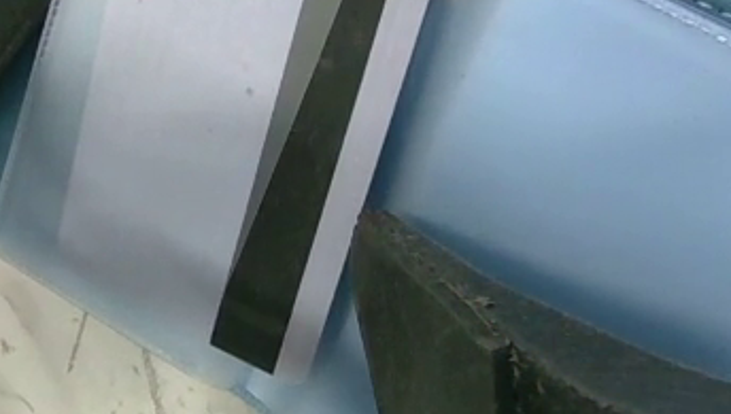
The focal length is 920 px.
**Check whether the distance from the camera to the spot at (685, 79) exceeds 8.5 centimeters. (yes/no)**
Yes

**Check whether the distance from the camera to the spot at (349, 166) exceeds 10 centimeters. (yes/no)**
Yes

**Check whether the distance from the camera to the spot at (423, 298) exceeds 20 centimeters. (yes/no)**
No

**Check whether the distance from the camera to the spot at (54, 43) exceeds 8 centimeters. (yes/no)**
Yes

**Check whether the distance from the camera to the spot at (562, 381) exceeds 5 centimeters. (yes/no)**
Yes

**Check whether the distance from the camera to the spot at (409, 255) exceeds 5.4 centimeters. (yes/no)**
Yes

